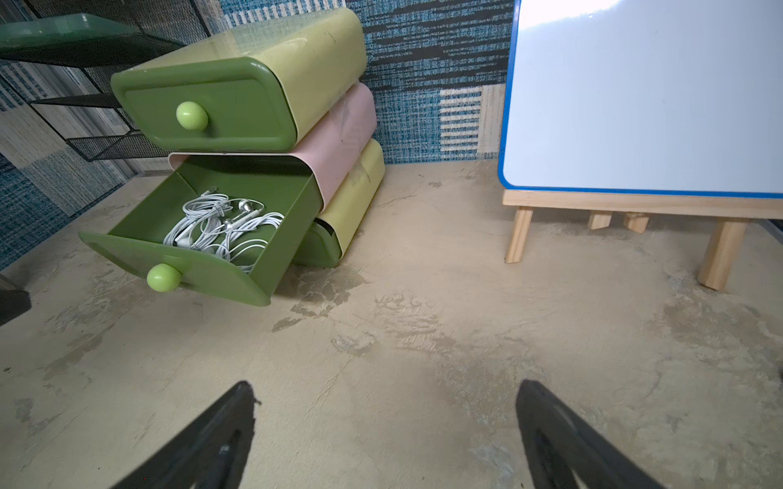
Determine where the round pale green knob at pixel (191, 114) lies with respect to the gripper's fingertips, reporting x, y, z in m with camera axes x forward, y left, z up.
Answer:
(0.159, 0.181, 0.161)
